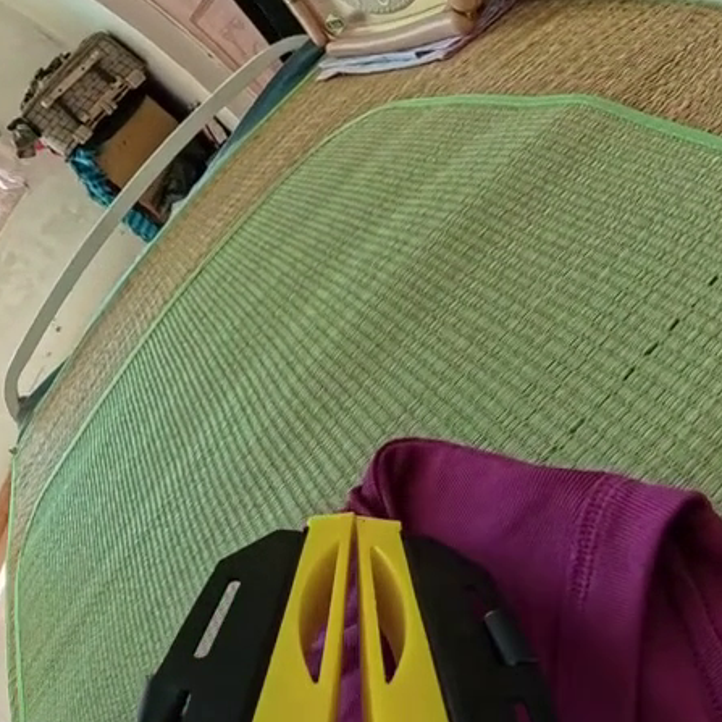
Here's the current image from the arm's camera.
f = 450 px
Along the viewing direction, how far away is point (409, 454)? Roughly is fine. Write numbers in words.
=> Eighteen centimetres
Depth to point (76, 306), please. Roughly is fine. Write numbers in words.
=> Two hundred fifty-five centimetres
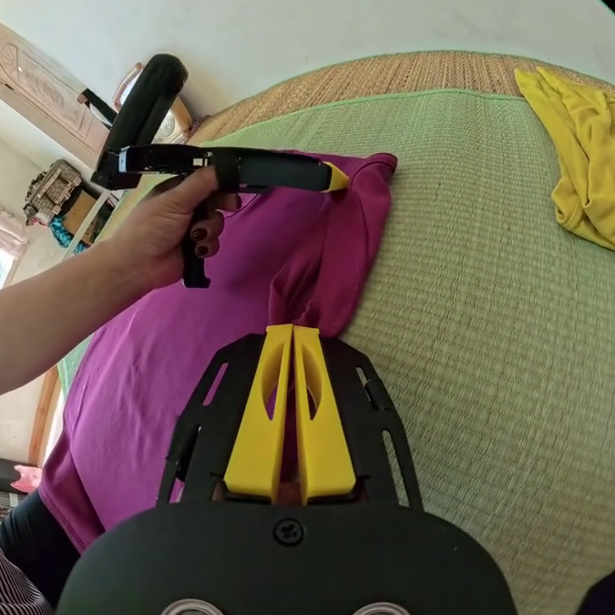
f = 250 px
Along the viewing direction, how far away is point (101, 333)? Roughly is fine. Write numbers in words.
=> Thirty-nine centimetres
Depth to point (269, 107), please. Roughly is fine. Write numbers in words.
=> Fifty centimetres
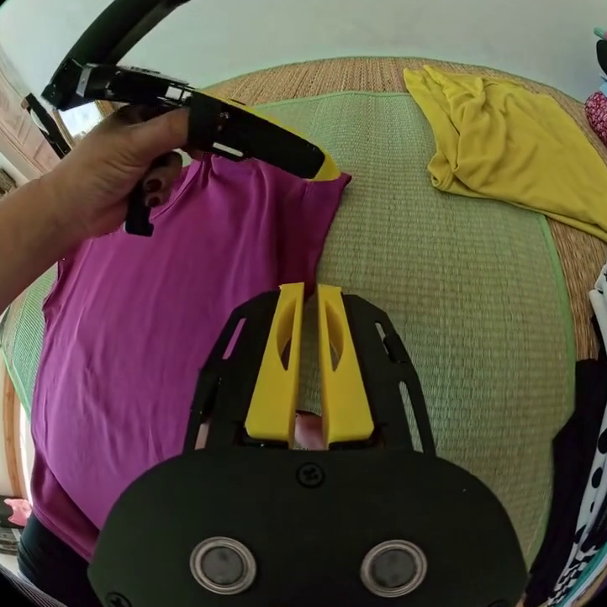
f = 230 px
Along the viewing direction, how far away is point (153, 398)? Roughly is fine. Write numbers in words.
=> Nineteen centimetres
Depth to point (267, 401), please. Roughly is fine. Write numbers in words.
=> Seven centimetres
